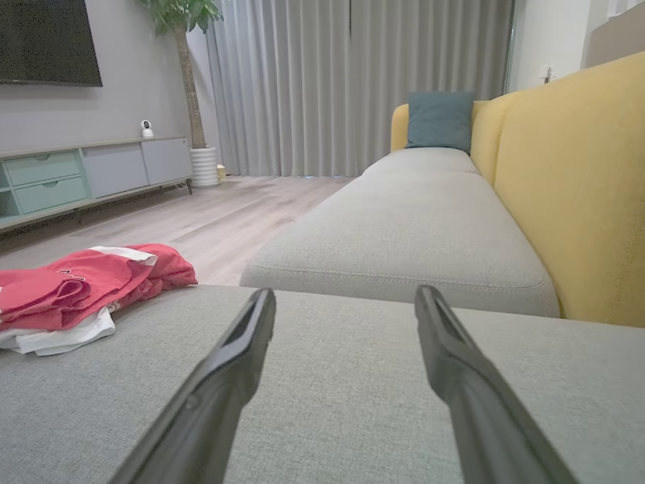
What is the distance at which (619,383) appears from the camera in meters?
0.241

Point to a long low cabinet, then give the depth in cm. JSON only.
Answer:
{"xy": [29, 178], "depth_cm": 194.5}

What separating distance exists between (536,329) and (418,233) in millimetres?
349

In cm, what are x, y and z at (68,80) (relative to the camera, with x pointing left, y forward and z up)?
(166.5, 238.7, 105.8)

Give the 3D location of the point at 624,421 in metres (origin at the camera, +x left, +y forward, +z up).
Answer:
(-0.201, 0.206, -0.119)

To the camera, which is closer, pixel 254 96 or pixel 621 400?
pixel 621 400

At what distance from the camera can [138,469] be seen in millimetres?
55

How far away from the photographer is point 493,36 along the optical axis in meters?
3.078

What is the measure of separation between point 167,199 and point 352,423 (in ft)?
10.450

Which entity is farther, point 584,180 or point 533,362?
point 584,180

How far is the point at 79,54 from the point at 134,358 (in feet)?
9.624

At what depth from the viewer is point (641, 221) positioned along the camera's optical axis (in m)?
0.396

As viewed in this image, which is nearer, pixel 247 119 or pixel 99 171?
pixel 99 171

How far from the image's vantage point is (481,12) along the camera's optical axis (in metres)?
3.064

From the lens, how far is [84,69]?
250.4 cm

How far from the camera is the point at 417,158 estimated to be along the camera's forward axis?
6.160 ft

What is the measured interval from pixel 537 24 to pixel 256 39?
8.612ft

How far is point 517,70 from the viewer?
266.6 centimetres
